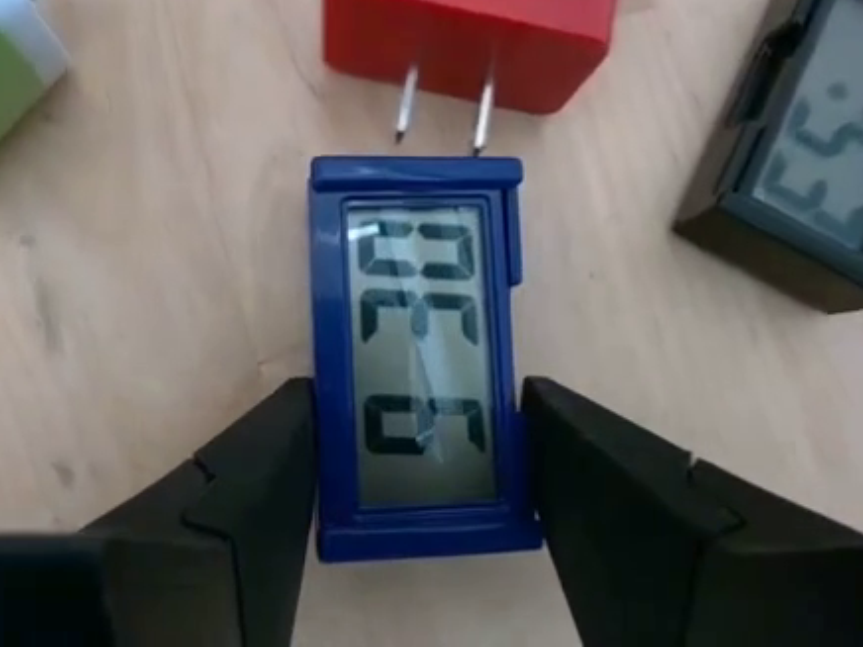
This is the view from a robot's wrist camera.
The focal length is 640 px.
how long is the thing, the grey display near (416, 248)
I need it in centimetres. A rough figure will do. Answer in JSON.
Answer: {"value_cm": 4}
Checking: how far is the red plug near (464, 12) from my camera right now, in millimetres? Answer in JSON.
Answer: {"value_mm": 95}
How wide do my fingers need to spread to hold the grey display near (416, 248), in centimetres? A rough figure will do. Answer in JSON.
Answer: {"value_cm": 2}
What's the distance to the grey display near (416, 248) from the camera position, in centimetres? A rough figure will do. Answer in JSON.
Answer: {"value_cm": 10}
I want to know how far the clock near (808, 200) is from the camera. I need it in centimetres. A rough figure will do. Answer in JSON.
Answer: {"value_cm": 11}
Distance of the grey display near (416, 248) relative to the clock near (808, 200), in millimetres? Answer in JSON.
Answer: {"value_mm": 67}
